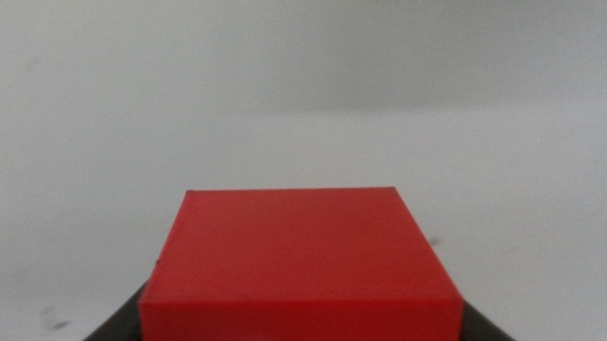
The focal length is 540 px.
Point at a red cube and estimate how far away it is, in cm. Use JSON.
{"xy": [301, 292], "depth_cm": 9.0}
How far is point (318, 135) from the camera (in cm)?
19.3
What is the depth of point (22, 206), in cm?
20.7
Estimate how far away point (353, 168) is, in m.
0.195
